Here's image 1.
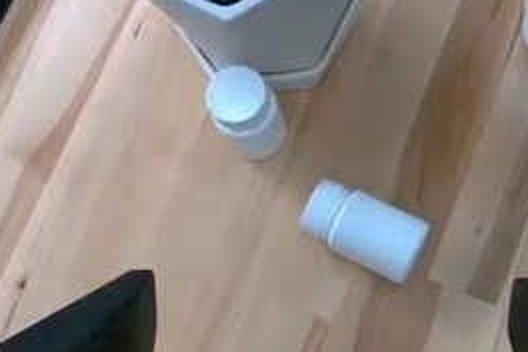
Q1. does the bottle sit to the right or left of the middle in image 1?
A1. right

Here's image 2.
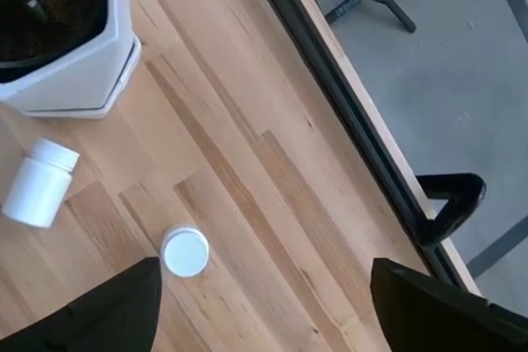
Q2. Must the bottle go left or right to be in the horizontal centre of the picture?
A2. right

